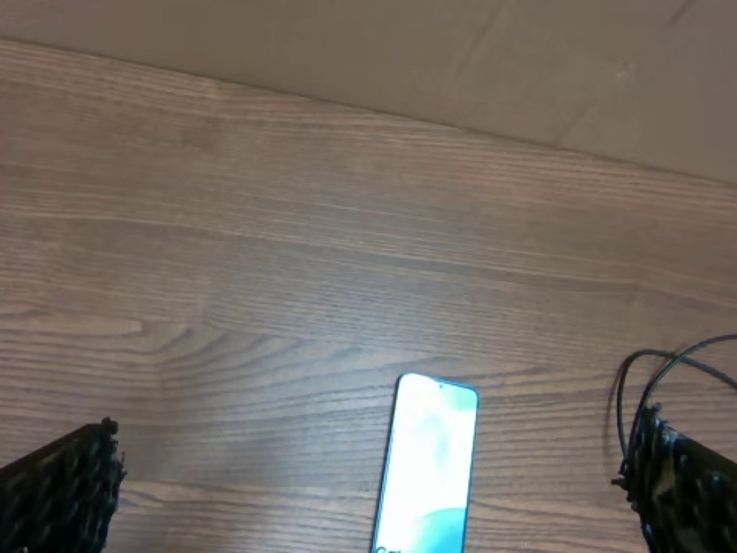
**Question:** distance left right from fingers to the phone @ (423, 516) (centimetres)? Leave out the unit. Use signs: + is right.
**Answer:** 5.1

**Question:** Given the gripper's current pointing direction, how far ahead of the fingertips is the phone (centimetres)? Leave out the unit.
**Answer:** 20.9

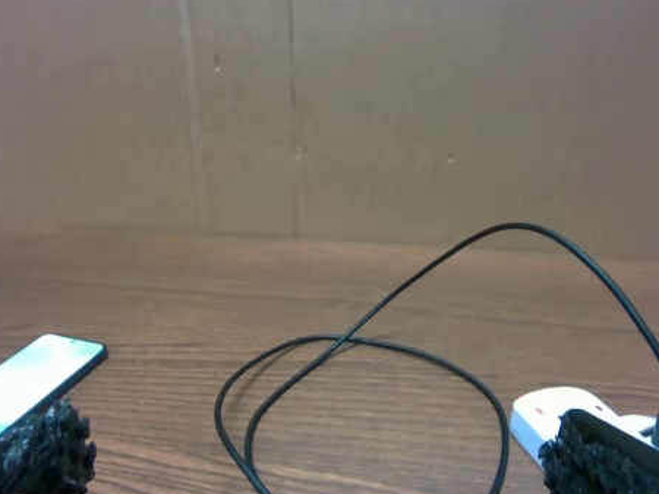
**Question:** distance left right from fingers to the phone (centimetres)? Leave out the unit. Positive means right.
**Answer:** -24.4

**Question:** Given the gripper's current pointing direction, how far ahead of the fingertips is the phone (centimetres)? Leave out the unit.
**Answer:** 23.1

